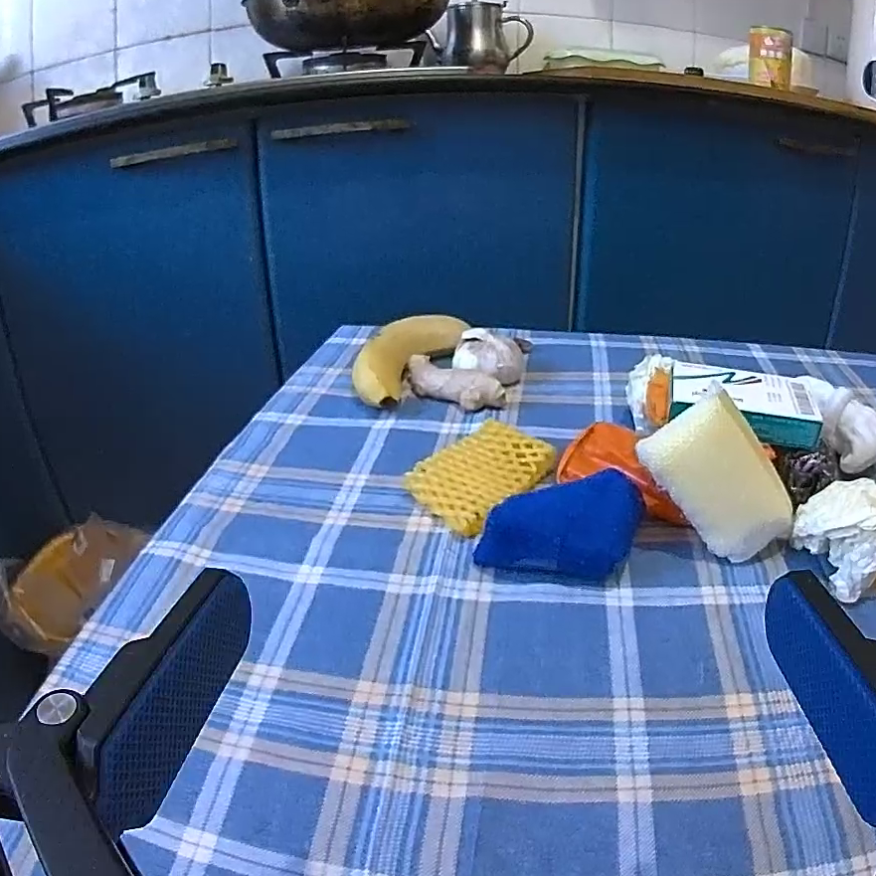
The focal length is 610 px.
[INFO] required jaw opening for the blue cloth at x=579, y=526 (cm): 4.6
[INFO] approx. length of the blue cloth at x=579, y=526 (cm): 7.1
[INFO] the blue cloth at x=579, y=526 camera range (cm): 28.6
